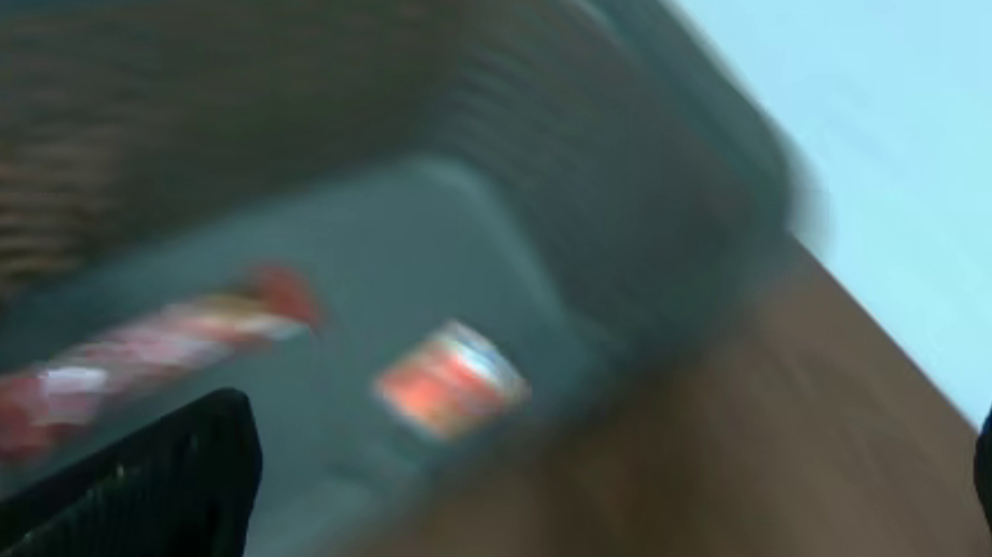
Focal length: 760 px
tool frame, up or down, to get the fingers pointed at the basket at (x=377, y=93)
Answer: down
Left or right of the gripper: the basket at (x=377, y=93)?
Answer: left
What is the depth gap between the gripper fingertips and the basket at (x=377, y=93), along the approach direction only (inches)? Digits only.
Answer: 15.8
